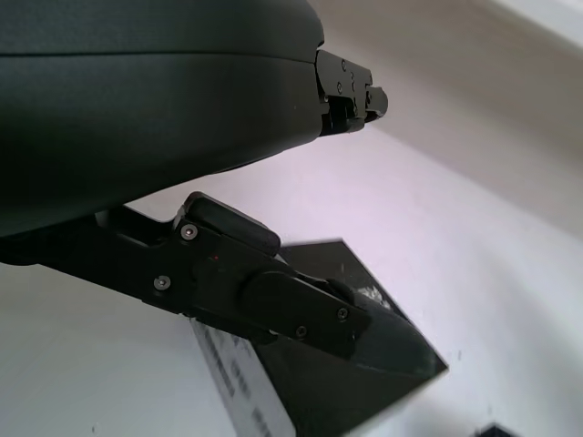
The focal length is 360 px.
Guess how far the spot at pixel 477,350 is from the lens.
It's roughly 22.7 centimeters from the lens.
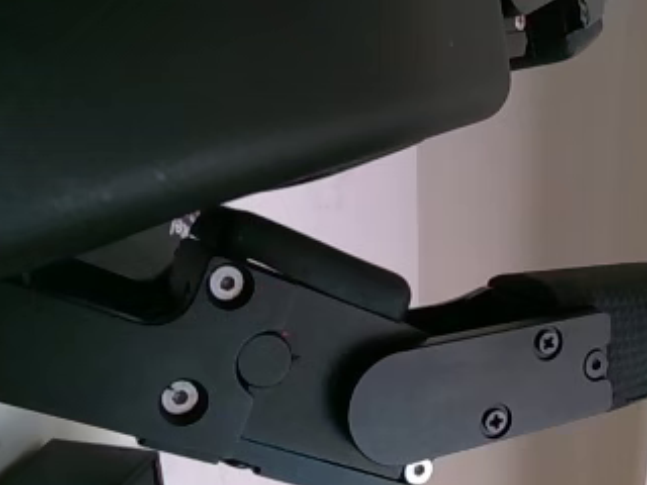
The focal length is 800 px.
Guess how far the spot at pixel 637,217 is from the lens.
It's roughly 59.6 centimeters from the lens.
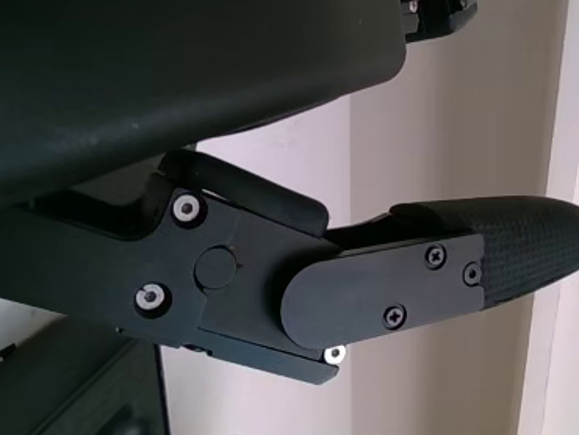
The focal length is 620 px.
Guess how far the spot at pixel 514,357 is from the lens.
It's roughly 55.4 centimeters from the lens.
